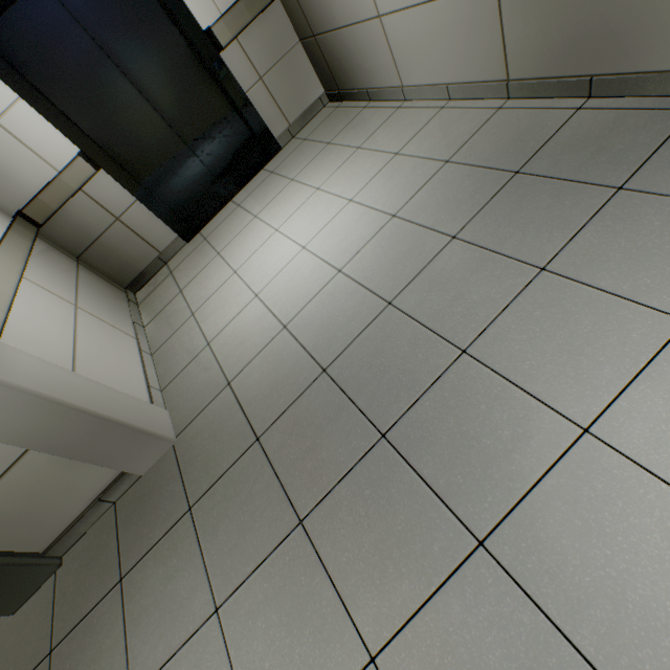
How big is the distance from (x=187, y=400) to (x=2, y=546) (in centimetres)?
118

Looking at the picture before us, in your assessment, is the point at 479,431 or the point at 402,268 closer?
the point at 479,431

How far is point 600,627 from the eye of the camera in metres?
0.87

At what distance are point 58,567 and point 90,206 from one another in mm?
2908

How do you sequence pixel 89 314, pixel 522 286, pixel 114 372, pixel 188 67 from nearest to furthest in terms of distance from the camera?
1. pixel 522 286
2. pixel 114 372
3. pixel 89 314
4. pixel 188 67

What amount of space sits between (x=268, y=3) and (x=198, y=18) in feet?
2.18

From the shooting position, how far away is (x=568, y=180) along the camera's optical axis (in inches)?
64.2

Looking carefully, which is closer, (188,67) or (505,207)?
(505,207)

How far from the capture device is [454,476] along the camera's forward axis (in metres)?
1.21

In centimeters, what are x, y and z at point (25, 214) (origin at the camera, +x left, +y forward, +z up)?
(267, 289, 104)

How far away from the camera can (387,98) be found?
9.99 ft

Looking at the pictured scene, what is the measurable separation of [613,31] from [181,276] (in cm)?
345

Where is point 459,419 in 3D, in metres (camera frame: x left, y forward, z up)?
(-0.48, 1.31, -0.33)

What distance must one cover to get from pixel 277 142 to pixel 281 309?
8.06ft

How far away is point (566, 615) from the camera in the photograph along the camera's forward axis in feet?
2.98

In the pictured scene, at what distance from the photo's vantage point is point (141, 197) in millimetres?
3293

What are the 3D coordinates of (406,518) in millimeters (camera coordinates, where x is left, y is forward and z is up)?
(-261, 1221, -669)

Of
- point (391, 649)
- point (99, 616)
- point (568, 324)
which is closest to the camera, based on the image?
point (391, 649)

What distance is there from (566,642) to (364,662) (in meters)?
0.60

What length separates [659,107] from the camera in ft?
5.23

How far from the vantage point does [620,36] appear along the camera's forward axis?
1.57 meters

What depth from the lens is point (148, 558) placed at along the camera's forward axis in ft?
5.63

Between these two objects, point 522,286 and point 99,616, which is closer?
point 522,286
